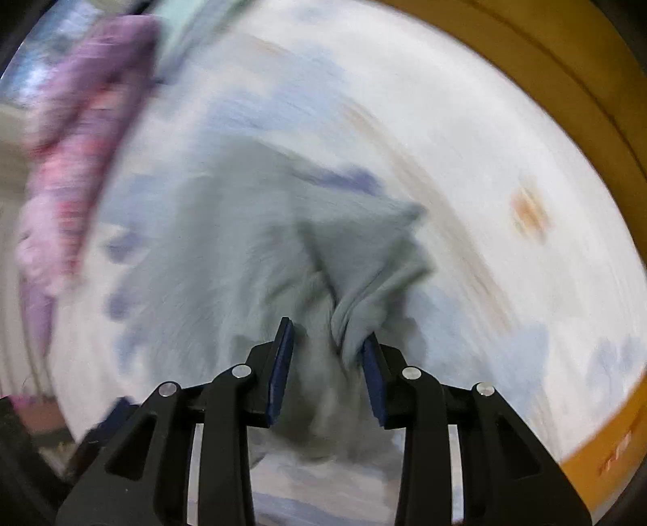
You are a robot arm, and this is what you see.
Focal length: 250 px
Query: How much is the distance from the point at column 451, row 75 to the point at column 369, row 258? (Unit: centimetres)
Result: approx 22.9 centimetres
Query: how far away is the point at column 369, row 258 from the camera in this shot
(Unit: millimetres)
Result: 170 millimetres.
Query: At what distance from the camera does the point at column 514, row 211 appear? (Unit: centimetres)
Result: Close to 17.2 centimetres.
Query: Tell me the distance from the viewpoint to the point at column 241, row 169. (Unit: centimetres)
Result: It's about 26.2 centimetres away.
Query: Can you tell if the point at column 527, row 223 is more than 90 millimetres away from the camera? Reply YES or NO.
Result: YES
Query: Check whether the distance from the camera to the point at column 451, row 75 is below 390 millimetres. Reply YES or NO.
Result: YES
